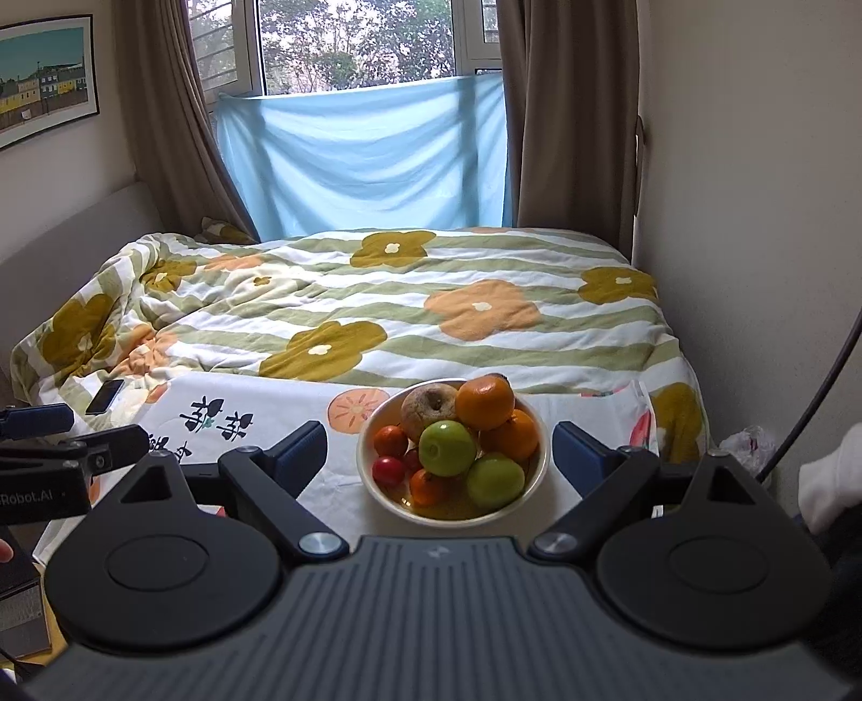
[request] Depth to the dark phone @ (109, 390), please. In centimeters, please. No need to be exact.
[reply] 80 centimeters.
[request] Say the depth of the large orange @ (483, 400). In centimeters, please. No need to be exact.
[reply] 37 centimeters.
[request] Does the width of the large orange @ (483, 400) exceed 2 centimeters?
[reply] Yes.
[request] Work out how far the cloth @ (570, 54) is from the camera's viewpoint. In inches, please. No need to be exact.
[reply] 43 inches.
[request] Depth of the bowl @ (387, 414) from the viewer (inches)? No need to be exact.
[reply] 18 inches.
